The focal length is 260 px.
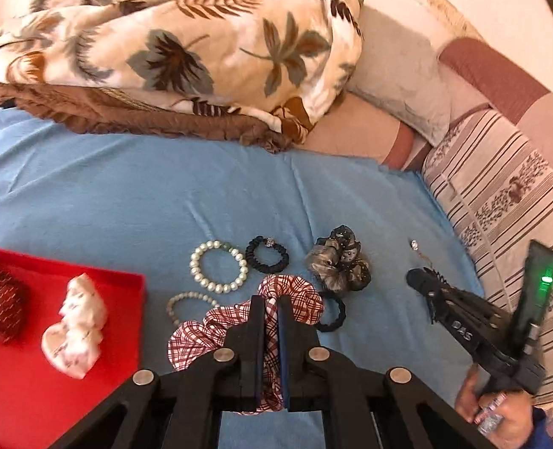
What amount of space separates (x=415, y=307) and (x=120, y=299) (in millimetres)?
432

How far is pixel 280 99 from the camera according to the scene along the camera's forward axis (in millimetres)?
455

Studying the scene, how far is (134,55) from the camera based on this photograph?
0.288m

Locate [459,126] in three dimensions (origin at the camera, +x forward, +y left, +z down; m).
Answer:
(0.549, -0.501, -0.273)

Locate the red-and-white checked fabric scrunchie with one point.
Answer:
[274, 311]

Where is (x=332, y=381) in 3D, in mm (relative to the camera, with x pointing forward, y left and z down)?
(65, -17, 46)

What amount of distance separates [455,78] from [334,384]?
94.3 cm

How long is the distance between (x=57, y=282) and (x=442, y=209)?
817 millimetres

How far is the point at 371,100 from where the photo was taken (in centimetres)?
50.4

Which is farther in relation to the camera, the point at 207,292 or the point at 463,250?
the point at 463,250

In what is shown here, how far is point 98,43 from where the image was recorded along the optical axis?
0.267 m

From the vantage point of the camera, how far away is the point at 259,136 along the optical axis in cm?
48.4

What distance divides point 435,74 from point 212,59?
0.596 meters

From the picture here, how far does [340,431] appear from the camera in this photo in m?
0.046

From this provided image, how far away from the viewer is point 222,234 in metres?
0.338

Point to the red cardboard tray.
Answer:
(19, 375)

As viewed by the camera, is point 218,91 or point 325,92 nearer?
point 218,91

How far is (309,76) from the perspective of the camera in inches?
16.50

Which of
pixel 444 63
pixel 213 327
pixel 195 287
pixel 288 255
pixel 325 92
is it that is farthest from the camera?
pixel 444 63
